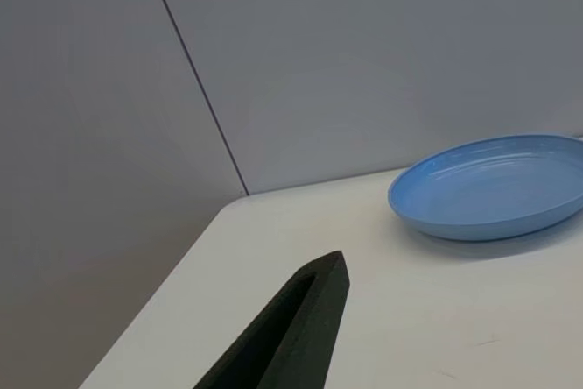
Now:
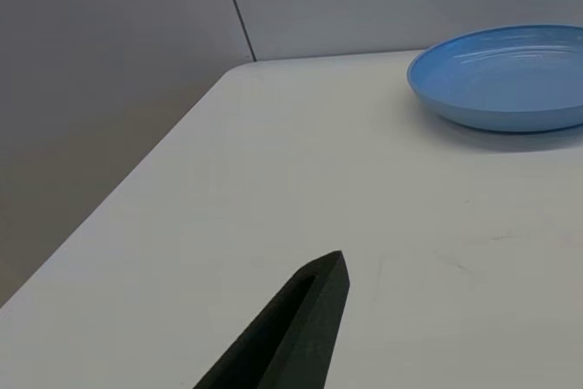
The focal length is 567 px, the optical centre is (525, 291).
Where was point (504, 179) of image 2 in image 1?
[484, 285]
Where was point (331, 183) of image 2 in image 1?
hidden
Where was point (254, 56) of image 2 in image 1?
[247, 190]
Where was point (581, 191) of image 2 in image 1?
[556, 289]
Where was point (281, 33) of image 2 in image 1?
[270, 168]
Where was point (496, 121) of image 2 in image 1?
[472, 232]
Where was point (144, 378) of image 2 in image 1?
out of view
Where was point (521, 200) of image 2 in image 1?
[501, 304]
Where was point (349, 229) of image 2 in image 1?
[343, 350]
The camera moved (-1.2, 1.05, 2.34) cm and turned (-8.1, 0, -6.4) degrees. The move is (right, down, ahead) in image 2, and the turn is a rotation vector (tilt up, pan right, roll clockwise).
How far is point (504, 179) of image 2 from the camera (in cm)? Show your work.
Match in image 1: (484, 285)
Lens distortion: small
With the camera's turn undone = (484, 285) rotated by (8.1, 0, 6.4) degrees = (489, 200)
Disparity in y = 200 − 179 = 21 px
Pixels from centre = 200 − 291 = -91 px
Depth = (focal length × move down − pixels from centre × move ahead) ÷ disparity = (567 × 1.05 − (-91) × 2.34) ÷ 21 = (595.35 − (-212.94)) ÷ 21 = 808.29 ÷ 21 = 38.5 cm
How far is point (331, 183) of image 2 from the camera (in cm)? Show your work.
Match in image 1: hidden, so can't triangulate
Depth by eye ≈ 39.3 cm
